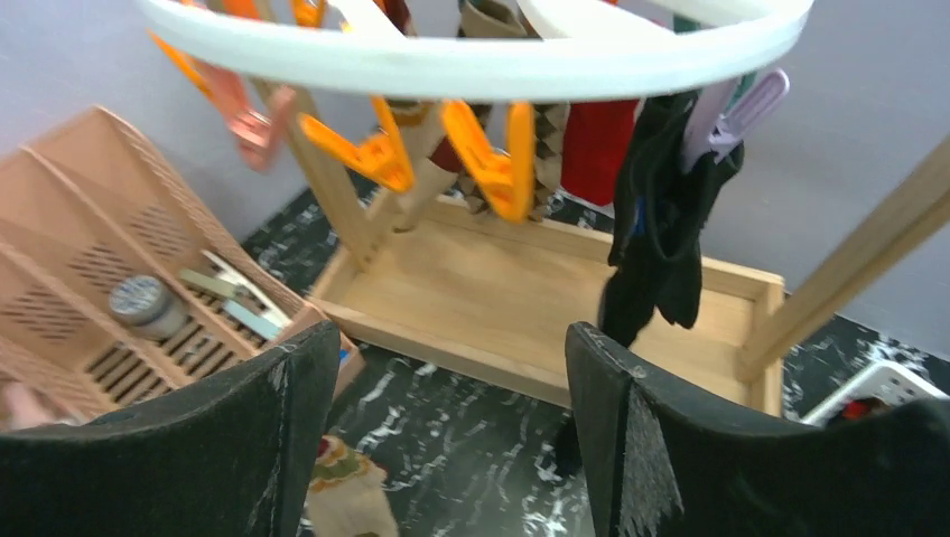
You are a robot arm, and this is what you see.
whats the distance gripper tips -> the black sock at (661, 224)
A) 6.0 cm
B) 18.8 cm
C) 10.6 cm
B

